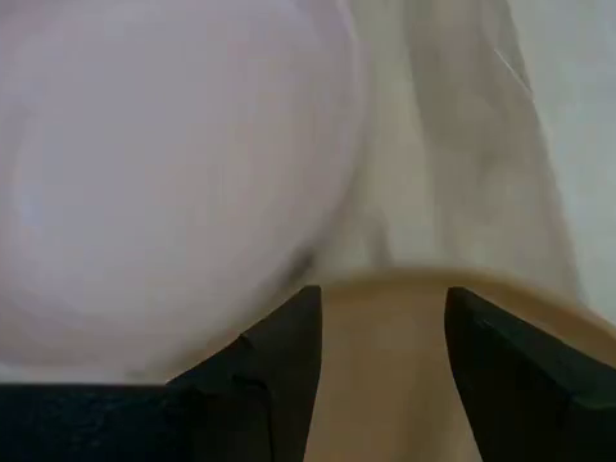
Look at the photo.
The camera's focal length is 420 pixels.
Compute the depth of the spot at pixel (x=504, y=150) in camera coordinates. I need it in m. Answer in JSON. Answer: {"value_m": 0.16}
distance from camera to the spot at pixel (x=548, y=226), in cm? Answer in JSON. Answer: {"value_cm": 15}
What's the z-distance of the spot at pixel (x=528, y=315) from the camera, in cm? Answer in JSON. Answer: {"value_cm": 13}
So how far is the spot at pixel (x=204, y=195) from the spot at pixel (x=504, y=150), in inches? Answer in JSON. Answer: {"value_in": 5}
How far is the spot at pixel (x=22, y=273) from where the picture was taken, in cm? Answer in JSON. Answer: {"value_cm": 18}
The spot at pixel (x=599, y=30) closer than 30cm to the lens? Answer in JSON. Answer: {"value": true}
